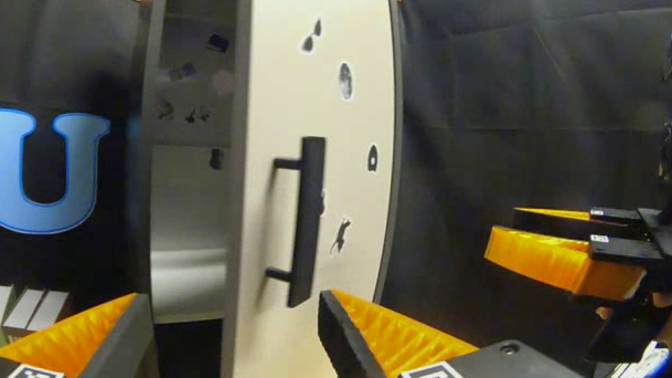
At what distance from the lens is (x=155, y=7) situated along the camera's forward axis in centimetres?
31.0

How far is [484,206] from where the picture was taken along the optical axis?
1.17 m

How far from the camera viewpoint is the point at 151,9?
315mm

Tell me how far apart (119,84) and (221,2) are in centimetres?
31.5

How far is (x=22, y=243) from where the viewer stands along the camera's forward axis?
522mm

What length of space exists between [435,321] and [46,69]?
1465 mm

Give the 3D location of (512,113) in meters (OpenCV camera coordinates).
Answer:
(0.650, -0.262, 1.133)

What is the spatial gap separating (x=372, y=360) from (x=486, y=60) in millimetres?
1333

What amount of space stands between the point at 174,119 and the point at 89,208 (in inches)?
11.94

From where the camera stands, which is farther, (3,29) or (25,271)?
(25,271)

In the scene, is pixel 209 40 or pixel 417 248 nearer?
pixel 209 40

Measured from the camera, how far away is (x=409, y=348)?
0.11 metres

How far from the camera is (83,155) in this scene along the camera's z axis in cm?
60.4

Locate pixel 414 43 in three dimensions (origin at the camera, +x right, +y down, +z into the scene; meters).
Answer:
(0.350, -0.632, 1.299)

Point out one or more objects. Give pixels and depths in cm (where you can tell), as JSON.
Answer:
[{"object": "pale shelf", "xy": [189, 281], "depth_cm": 51.8}, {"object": "tall pale-grey cabinet", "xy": [191, 170], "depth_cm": 64.9}, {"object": "long black bar handle", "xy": [306, 220]}]

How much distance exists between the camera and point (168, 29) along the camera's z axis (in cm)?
57.8

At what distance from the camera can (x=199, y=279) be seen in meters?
0.53

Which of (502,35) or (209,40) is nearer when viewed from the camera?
(209,40)
